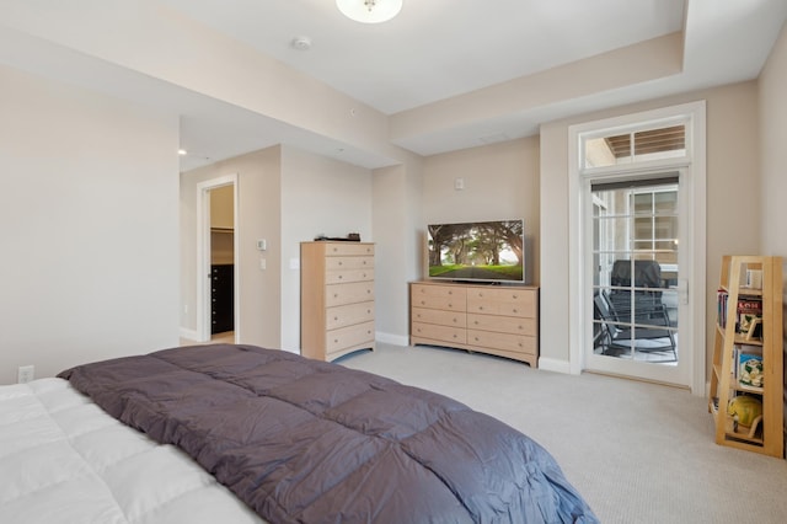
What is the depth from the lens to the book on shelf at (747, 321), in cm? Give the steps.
Opposite edges: (753, 298), (749, 338)
True size parallel to the image plane ≈ 25.4 cm
Apparent size = sqrt((753 - 749)^2 + (338 - 298)^2) = 40 px
Focal length ≈ 380 px
Depth = focal length * true size / apparent size = 380 * 25.4 / 40 = 241.3 cm
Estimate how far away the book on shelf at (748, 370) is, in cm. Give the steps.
Opposite edges: (748, 347), (748, 387)
True size parallel to the image plane ≈ 24.1 cm
Apparent size = 387 - 347 = 40 px
Depth = focal length * true size / apparent size = 380 * 24.1 / 40 = 228.9 cm
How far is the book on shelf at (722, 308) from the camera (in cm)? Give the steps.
Opposite edges: (722, 289), (722, 327)
True size parallel to the image plane ≈ 26.2 cm
Apparent size = 327 - 289 = 38 px
Depth = focal length * true size / apparent size = 380 * 26.2 / 38 = 262.0 cm
